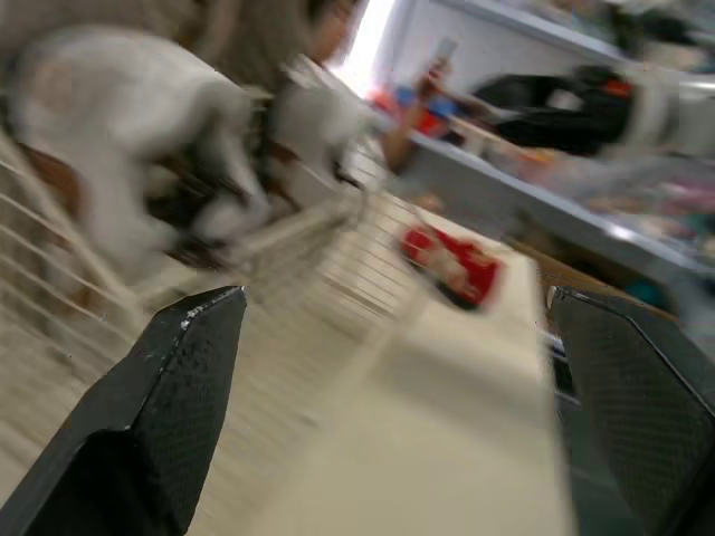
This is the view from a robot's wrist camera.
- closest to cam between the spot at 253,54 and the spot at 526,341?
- The spot at 253,54
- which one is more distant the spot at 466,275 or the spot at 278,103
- The spot at 466,275
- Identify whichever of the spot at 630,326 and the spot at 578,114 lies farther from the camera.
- The spot at 578,114
